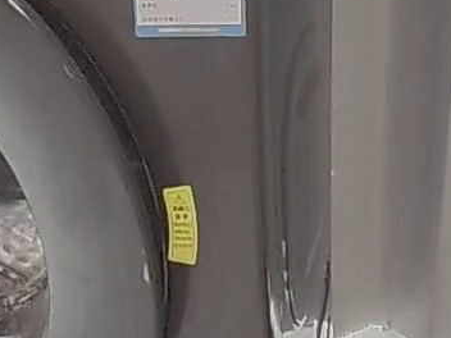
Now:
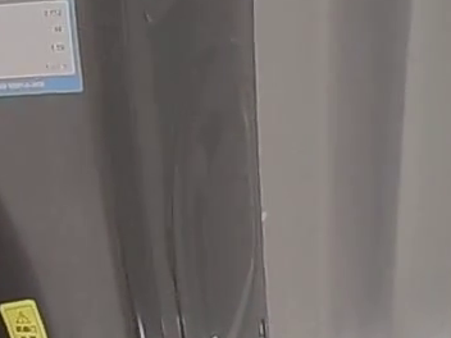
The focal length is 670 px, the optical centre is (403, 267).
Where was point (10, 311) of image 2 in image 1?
[171, 194]
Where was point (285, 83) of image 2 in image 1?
[350, 66]
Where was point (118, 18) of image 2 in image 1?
out of view
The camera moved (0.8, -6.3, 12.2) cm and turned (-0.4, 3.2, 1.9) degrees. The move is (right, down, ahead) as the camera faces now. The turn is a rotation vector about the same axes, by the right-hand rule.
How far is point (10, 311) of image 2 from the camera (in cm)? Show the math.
Match in image 1: (171, 194)
Lens distortion: too large to triangulate
Depth ≈ 28.3 cm
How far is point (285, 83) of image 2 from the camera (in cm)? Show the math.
Match in image 1: (350, 66)
Lens distortion: too large to triangulate
Depth ≈ 80.5 cm
